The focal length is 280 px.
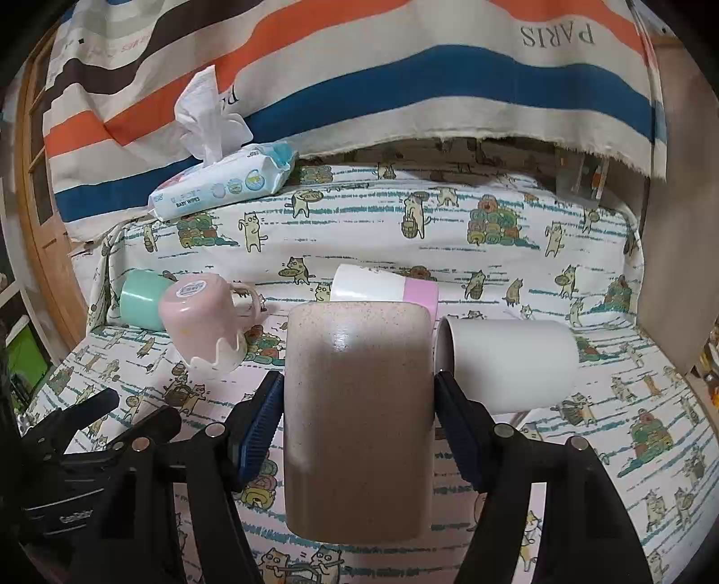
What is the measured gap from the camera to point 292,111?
30.3cm

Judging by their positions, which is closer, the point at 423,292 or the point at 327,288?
the point at 423,292

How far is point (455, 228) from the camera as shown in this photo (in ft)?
0.99

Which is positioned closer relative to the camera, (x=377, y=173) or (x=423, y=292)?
(x=423, y=292)

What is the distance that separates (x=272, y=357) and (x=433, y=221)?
0.780 feet

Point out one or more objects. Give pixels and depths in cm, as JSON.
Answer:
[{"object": "speckled beige cup", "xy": [358, 418], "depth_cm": 8.7}, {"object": "cat-print cloth", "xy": [494, 234], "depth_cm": 30.1}, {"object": "white mug", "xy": [508, 366], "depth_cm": 16.6}]

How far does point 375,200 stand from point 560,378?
0.852 feet

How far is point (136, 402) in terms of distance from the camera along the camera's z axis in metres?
0.22

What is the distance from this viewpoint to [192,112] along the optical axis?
0.777 ft

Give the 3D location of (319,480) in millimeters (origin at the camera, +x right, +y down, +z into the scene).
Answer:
(-14, 64, 84)

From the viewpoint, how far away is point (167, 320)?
0.728 ft

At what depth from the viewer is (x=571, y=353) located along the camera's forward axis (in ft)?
0.54

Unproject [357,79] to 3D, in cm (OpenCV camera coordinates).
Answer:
(-0.3, -27.7, 25.9)

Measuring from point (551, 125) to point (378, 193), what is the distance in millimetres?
260

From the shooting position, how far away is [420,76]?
22.1cm

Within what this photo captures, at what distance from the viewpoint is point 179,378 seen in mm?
258

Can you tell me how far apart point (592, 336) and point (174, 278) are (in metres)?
0.64

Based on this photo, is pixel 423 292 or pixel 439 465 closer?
pixel 439 465
